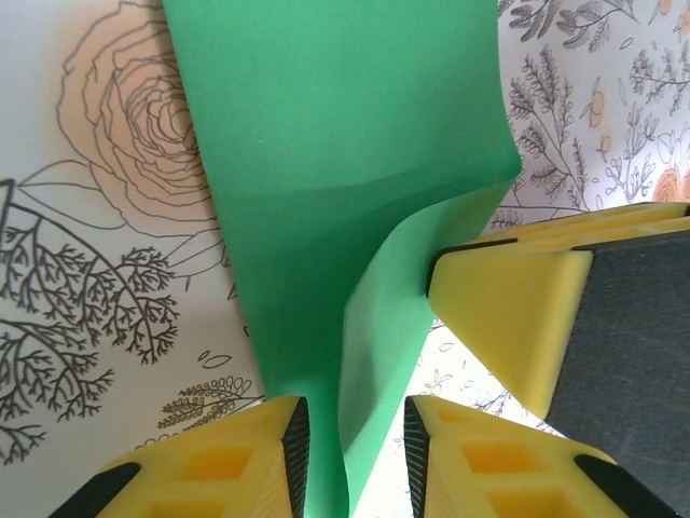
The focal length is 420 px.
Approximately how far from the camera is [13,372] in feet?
0.229

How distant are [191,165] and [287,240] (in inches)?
1.01

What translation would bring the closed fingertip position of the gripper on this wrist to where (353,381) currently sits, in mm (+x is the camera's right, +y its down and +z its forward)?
(-1, -3, 14)

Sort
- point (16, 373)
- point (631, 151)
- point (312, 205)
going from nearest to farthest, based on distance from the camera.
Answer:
point (16, 373) < point (312, 205) < point (631, 151)

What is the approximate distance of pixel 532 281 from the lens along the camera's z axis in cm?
8.3

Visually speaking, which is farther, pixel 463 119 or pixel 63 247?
pixel 463 119

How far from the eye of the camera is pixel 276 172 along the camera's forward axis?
0.293 ft

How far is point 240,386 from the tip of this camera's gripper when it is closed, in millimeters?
27

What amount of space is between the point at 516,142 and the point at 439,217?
5.1 centimetres

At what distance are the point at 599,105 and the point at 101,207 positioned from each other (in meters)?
0.181

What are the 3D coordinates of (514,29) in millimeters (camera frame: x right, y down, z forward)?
(51, -71, 128)

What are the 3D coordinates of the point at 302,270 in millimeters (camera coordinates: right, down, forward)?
(-11, 2, 98)

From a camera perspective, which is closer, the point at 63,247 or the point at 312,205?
the point at 63,247

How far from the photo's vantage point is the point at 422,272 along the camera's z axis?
0.114 meters

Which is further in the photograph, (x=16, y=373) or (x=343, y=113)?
(x=343, y=113)

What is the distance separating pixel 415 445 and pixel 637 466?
0.042 meters

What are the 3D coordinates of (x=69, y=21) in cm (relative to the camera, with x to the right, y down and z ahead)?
(-4.3, -3.7, 6.5)

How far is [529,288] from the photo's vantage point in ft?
0.275

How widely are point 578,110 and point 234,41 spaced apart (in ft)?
0.449

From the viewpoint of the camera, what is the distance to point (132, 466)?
6.2cm

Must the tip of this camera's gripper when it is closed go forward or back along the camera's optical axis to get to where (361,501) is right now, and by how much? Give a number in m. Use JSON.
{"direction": "forward", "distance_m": 0.037}

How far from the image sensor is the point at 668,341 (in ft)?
0.248

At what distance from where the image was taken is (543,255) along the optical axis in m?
0.081

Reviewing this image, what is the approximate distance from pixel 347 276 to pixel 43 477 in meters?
0.072

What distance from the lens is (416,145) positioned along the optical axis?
4.38 inches

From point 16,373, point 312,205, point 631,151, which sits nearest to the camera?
point 16,373

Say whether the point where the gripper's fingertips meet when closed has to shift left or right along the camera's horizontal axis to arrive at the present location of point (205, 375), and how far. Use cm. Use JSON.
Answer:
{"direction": "left", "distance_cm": 3.3}
